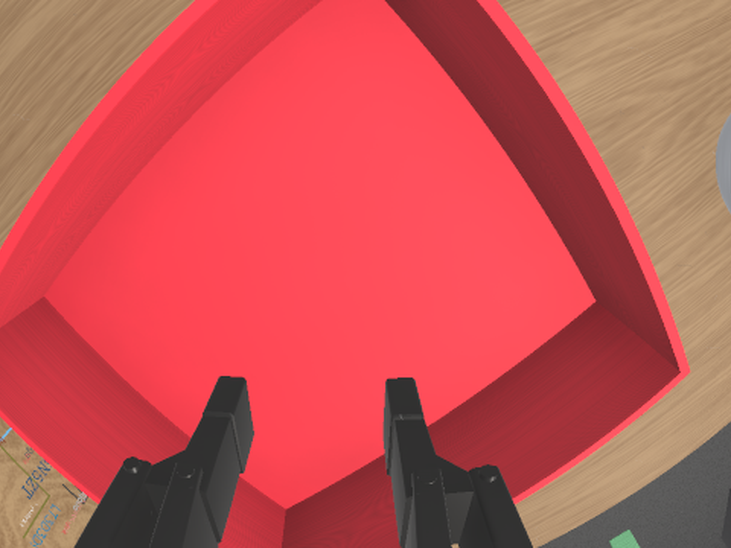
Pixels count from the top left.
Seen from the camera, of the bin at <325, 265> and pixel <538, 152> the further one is the bin at <325, 265>.
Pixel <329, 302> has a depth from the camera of 8.4 inches.
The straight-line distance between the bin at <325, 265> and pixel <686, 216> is 8.6 inches.
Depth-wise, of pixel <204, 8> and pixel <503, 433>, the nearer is pixel <204, 8>.
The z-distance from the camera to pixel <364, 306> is 8.5 inches.
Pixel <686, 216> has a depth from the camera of 8.3 inches.
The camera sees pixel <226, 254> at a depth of 8.0 inches.
